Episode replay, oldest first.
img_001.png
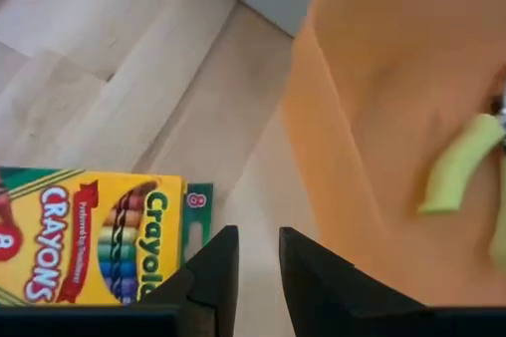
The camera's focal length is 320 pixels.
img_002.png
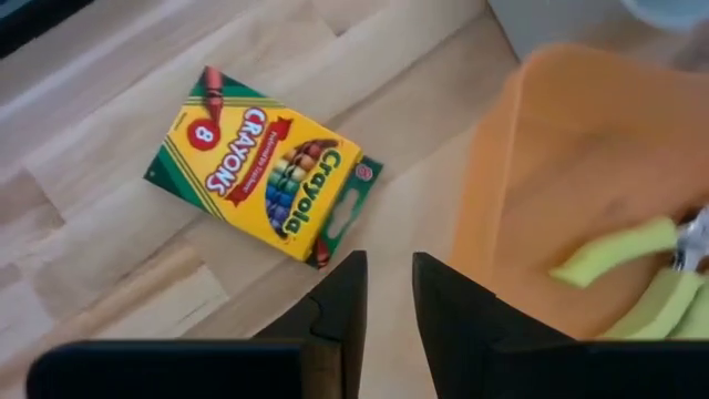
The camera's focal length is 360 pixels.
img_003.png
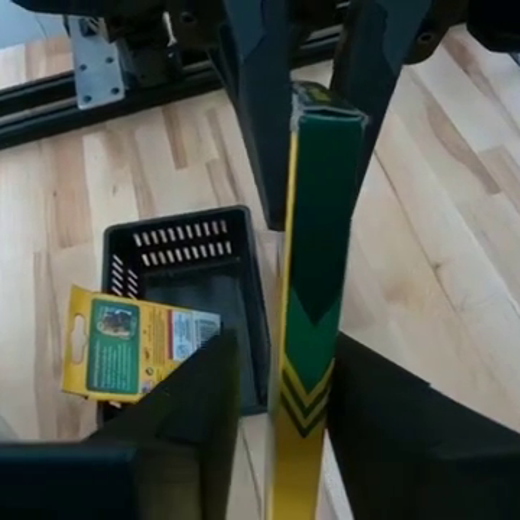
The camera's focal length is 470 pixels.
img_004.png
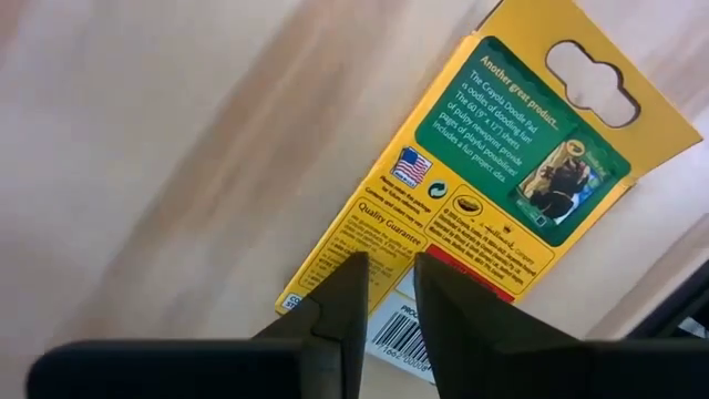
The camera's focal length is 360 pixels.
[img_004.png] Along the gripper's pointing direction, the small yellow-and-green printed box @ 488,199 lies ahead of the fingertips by 1.1 cm.
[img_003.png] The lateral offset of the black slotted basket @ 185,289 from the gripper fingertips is 5.2 cm to the left.
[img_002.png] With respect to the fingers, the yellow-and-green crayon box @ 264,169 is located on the left.
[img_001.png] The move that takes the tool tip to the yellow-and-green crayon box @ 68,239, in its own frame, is 8.4 cm to the left, 1.9 cm down and 3.1 cm forward.
